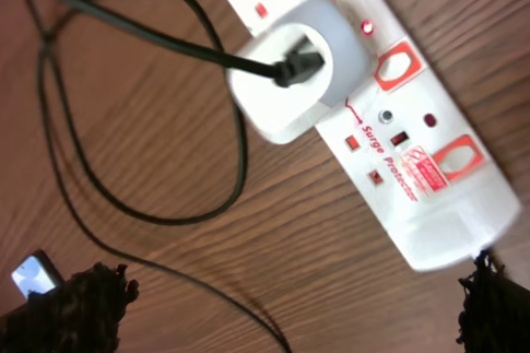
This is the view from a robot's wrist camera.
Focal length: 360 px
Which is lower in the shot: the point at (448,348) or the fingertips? the point at (448,348)
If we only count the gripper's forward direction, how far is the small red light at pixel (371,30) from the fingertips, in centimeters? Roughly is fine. 11
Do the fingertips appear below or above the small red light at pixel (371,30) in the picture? below
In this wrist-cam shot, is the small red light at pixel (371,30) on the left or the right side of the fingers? right
